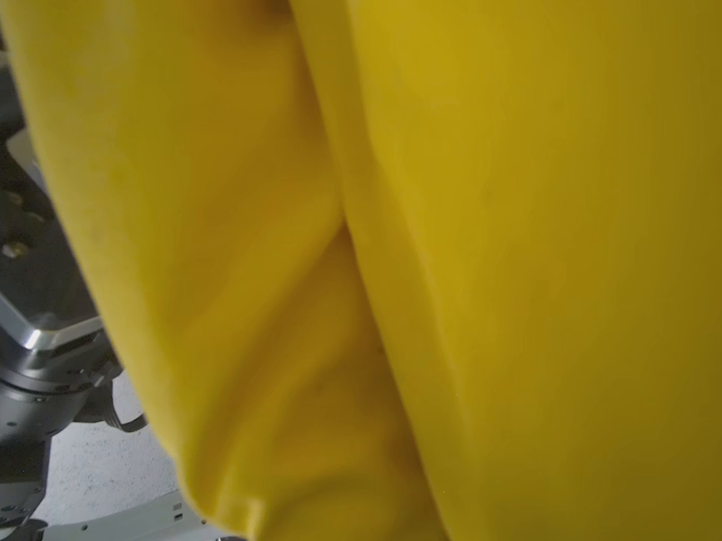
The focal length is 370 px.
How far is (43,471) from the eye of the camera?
20.2 centimetres

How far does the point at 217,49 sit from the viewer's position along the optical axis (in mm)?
53

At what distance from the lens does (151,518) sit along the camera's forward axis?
1.140 ft

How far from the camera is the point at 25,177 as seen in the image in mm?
111

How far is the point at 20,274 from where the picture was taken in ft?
0.340

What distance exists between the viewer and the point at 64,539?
0.318 m

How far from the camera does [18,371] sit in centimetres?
16.0

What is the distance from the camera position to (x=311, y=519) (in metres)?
0.061

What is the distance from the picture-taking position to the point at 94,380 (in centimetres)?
18.0
